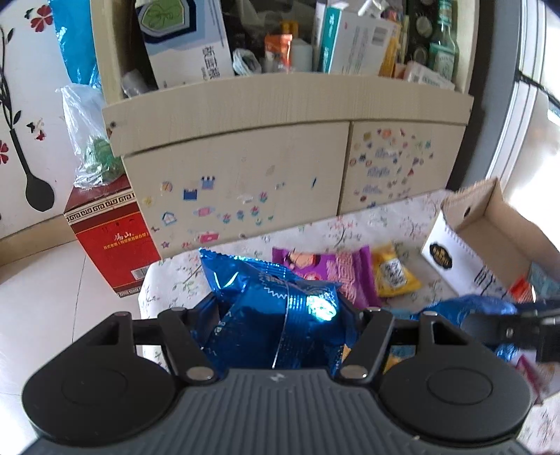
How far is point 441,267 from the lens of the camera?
0.284 m

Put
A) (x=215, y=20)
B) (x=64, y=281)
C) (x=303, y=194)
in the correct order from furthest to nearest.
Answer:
(x=64, y=281) > (x=303, y=194) > (x=215, y=20)

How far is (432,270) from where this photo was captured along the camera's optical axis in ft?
0.976

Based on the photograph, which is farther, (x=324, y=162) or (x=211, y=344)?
(x=324, y=162)

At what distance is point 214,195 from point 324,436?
0.288 metres

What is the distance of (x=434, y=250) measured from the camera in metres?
0.291

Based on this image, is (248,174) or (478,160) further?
(478,160)

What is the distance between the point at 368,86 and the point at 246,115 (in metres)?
0.152

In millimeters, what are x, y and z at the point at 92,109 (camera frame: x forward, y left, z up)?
(374, 362, 247)

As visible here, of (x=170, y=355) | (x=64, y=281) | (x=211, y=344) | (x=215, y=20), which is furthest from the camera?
(x=64, y=281)

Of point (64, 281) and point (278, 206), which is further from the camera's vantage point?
point (64, 281)

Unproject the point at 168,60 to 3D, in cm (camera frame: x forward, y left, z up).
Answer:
(20.4, 11.0, 17.6)

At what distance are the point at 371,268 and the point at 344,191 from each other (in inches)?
5.22

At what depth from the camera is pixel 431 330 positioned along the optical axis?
0.233ft

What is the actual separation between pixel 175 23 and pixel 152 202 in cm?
20.3

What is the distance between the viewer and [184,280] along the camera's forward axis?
0.301 meters

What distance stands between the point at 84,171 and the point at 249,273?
1.699 feet

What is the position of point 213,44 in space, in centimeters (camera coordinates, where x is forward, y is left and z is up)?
(20.7, 6.4, 19.2)

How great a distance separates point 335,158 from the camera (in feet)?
1.045

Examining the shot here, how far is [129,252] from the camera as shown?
520 mm

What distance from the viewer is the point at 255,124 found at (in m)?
0.259

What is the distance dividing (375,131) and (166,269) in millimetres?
328

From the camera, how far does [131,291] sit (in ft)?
1.959
